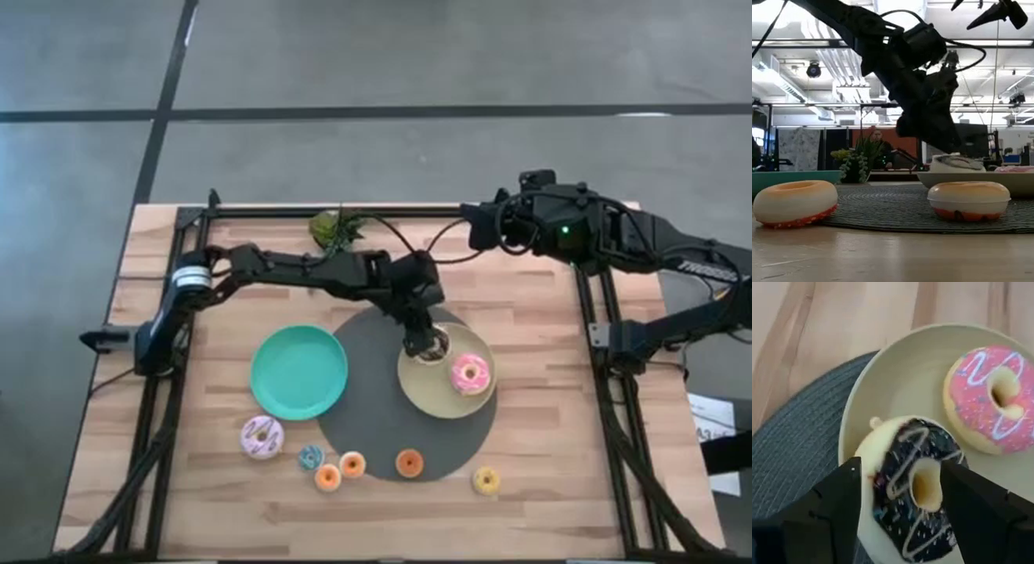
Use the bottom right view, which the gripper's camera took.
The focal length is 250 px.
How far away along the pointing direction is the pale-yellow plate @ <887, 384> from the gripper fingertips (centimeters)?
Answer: Looks like 7.6 cm.
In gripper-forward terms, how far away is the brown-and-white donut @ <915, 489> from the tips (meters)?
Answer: It's 0.020 m.
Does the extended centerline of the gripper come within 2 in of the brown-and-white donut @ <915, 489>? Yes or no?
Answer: yes
